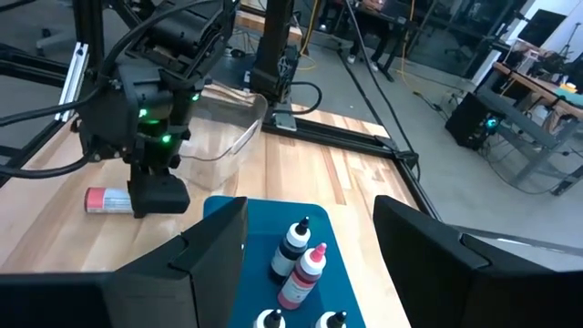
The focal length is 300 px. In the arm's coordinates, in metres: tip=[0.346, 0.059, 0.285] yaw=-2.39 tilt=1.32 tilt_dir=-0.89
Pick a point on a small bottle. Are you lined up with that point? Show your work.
Small bottle: at (268, 314)
Spot straight below the gripper: below the image
Error right in the image ≈ 0.018 m
Error up in the image ≈ 0.061 m
Image right, in the arm's axes = (cos(yaw), sin(yaw)) = (cos(-2.39), sin(-2.39)) = (-0.731, -0.683)
Image up, in the arm's axes = (-sin(yaw), cos(yaw)) = (0.683, -0.731)
Move = error right × image right + error up × image up = 0.018 × (-0.731, -0.683) + 0.061 × (0.683, -0.731) = (0.029, -0.057) m
Target = tip + move = (0.346, 0.059) + (0.029, -0.057) = (0.375, 0.002) m
Distance to move = √(0.029² + (-0.057)²) = 0.064 m
Lined up (within 0.02 m)? 0.064 ≥ 0.02, so no
